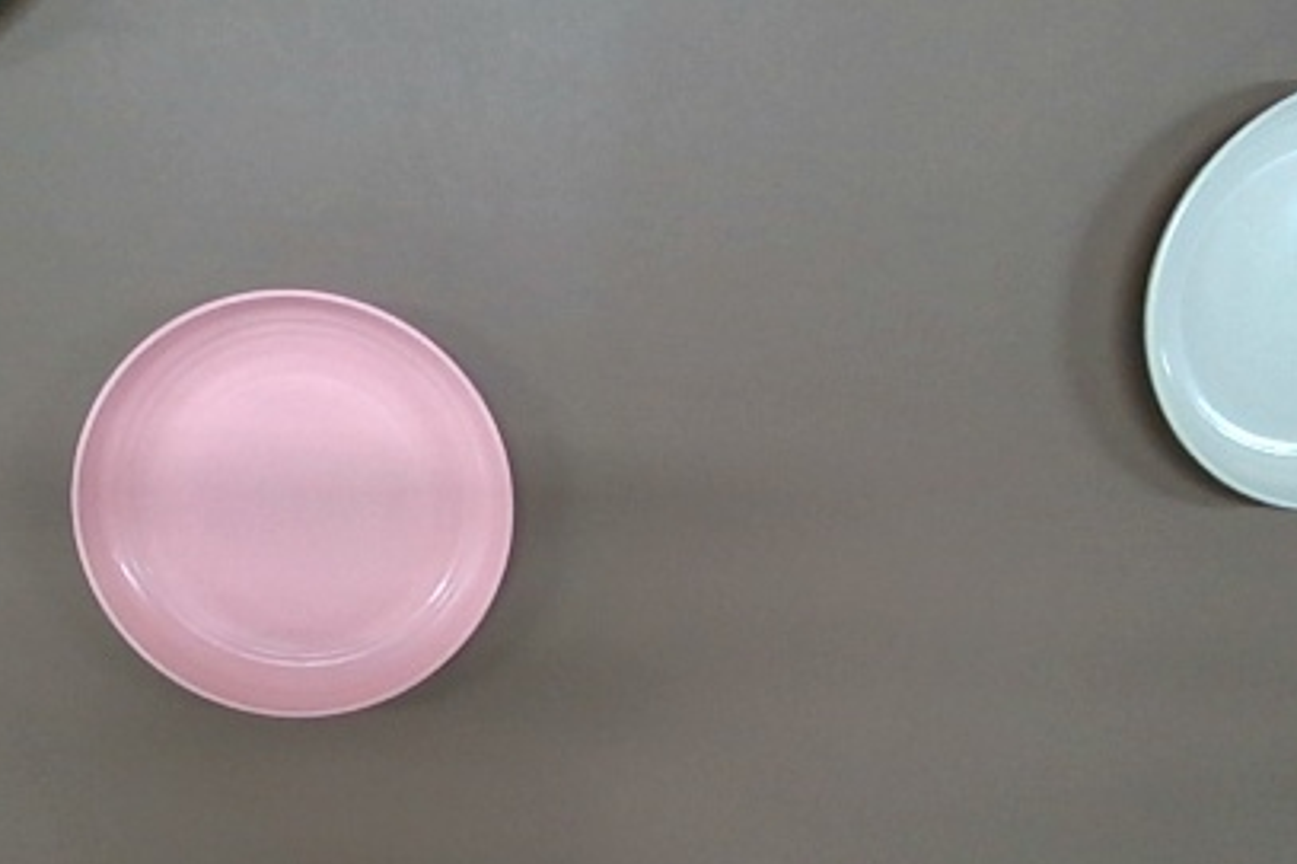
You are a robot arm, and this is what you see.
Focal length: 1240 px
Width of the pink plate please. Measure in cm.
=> 19.7 cm
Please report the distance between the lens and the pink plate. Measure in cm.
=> 57.6 cm
